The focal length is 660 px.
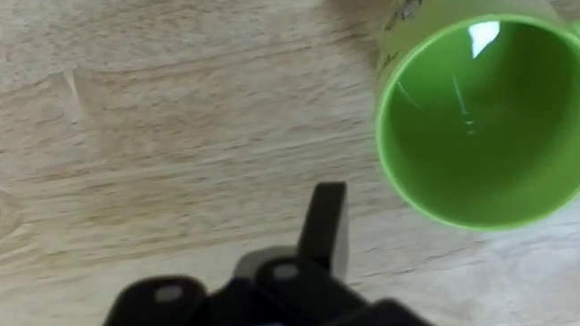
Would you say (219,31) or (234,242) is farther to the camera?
(234,242)

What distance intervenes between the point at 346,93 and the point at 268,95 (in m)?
0.038

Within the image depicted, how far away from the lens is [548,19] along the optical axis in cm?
20.3

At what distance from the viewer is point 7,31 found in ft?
1.090

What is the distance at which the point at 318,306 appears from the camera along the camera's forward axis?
0.107 meters

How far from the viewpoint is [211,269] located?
1.267 ft

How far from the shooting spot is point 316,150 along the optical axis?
34.3cm

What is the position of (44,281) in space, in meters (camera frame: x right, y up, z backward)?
(-0.134, -0.065, -0.401)

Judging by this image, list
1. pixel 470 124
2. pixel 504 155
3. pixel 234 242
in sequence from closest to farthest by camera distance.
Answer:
pixel 504 155 → pixel 470 124 → pixel 234 242

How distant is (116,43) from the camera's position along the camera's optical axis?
32.8 centimetres

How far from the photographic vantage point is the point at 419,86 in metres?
0.316

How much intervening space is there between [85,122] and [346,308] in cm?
27.3

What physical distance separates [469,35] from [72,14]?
18.5 centimetres

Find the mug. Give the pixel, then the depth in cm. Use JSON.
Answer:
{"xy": [493, 135], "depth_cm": 30.3}

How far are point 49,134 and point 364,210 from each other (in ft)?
0.536

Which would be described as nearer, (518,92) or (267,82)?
(518,92)

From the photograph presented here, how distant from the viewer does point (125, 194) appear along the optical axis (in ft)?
1.207

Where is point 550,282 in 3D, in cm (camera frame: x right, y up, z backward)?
(14.9, -6.9, -36.6)
